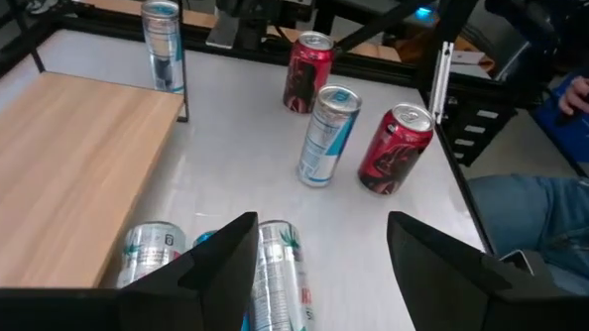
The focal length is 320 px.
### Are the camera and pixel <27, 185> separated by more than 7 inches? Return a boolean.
True

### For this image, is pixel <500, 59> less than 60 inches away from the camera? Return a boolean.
True

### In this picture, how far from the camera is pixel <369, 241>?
16.3 inches.

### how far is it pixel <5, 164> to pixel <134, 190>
5.4 inches.

